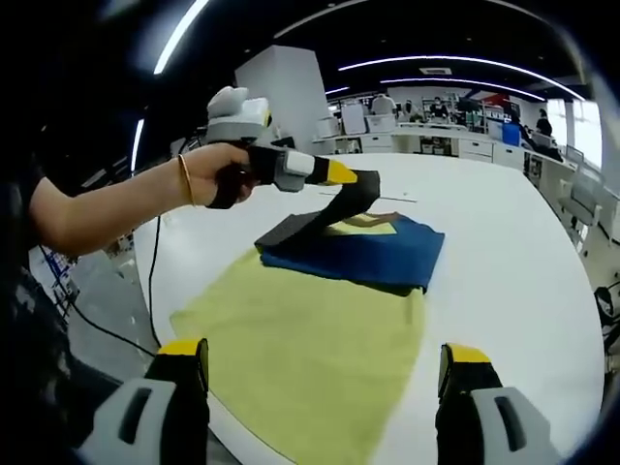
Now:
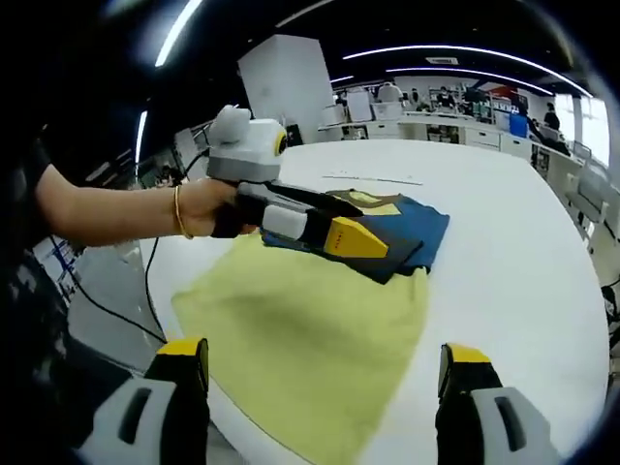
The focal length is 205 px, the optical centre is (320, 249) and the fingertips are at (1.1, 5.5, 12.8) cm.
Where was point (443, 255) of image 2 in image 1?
[439, 273]
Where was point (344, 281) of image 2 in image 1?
[343, 298]
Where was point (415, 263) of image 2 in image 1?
[412, 282]
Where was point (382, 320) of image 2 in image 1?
[381, 336]
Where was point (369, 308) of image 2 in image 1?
[369, 325]
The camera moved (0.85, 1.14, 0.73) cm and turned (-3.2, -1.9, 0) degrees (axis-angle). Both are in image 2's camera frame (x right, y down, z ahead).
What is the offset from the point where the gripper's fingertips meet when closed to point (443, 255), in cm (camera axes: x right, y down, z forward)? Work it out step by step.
Match in image 1: (439, 273)
Lens distortion: too large to triangulate
Depth by eye: about 24.9 cm
Right of the camera: about 17.1 cm
Down from the camera: about 0.8 cm
From the fingertips = (right, down, depth) - fingertips = (17.1, 0.8, 24.9) - (1.1, 5.5, 12.8) = (16.0, -4.7, 12.1) cm
Between the fingers? no
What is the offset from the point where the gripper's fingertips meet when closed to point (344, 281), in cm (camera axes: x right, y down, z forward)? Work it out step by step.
Match in image 1: (343, 298)
Lens distortion: small
With the camera's turn undone = (343, 298) rotated by (3.2, 1.9, 0) degrees = (350, 286)
Disparity in x = 350 - 344 = 6 px, too small to triangulate
Depth by eye: about 25.5 cm
Right of the camera = (x - centre x) * depth / focal length = (344 - 320) * 25.5 / 205 = 3.0 cm
Down from the camera = (y - centre y) * depth / focal length = (281 - 249) * 25.5 / 205 = 4.0 cm
From the fingertips = (right, down, depth) - fingertips = (3.0, 4.0, 25.5) - (1.1, 5.5, 12.8) = (1.9, -1.5, 12.7) cm
Between the fingers? no
